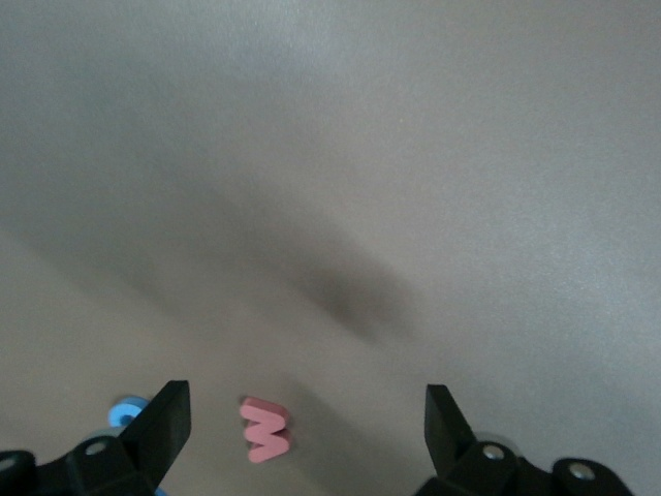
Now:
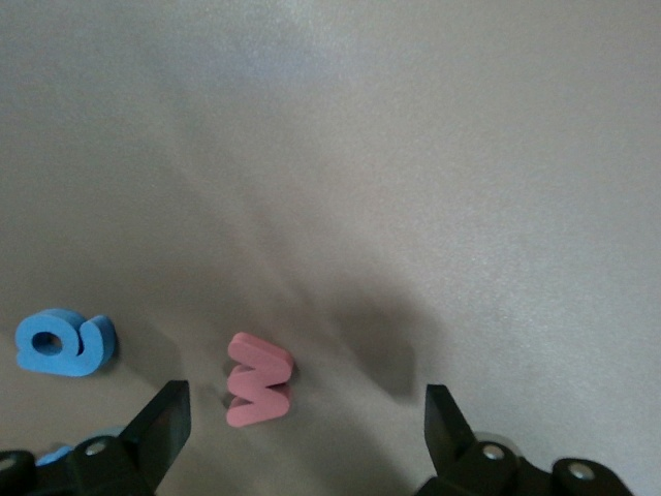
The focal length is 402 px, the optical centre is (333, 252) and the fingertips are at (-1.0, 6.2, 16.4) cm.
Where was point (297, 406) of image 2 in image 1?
[296, 443]
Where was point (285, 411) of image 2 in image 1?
[287, 449]
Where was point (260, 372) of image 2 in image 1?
[265, 424]
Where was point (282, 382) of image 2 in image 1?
[281, 429]
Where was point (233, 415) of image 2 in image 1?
[252, 455]
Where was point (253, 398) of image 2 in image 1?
[262, 442]
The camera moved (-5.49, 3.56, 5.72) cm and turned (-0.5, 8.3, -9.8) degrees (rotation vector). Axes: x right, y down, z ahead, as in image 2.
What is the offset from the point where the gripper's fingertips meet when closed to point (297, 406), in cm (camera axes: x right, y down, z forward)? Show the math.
In image 1: (296, 443)
Lens distortion: small
Without the rotation = (296, 443) rotated by (0.5, -8.3, 9.8) degrees = (204, 430)
Disparity in x = 204 − 297 = -93 px
Pixels from centre = 204 − 333 = -129 px
Depth = (focal length × move right − pixels from centre × move ahead) ÷ disparity = (402 × (-5.49) − (-129) × 5.72) ÷ (-93) = (-2206.98 − (-737.88)) ÷ (-93) = -1469.1 ÷ (-93) = 15.8 cm
Right of the camera = (x − centre x) × depth ÷ focal length = (297 − 333) × 15.8 ÷ 402 = -1.4 cm
Down from the camera = (y − centre y) × depth ÷ focal length = (406 − 252) × 15.8 ÷ 402 = 6.1 cm
Offset = (right, down, depth) − fingertips = (-1.4, 6.1, 15.8) − (-1.0, 6.2, 16.4) = (-0.4, -0.1, -0.6) cm
If I closed now, would that point be between the fingertips? yes
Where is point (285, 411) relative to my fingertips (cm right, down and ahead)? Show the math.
In image 1: (287, 449)
Lens distortion: small
Without the rotation = (287, 449) rotated by (0.5, -8.3, 9.8) degrees = (193, 435)
Disparity in x = 193 − 285 = -92 px
Pixels from centre = 193 − 333 = -140 px
Depth = (focal length × move right − pixels from centre × move ahead) ÷ disparity = (402 × (-5.49) − (-140) × 5.72) ÷ (-92) = (-2206.98 − (-800.8)) ÷ (-92) = -1406.18 ÷ (-92) = 15.3 cm
Right of the camera = (x − centre x) × depth ÷ focal length = (285 − 333) × 15.3 ÷ 402 = -1.8 cm
Down from the camera = (y − centre y) × depth ÷ focal length = (411 − 252) × 15.3 ÷ 402 = 6.1 cm
Offset = (right, down, depth) − fingertips = (-1.8, 6.1, 15.3) − (-1.0, 6.2, 16.4) = (-0.8, -0.1, -1.1) cm
If I closed now, would that point be between the fingertips? yes
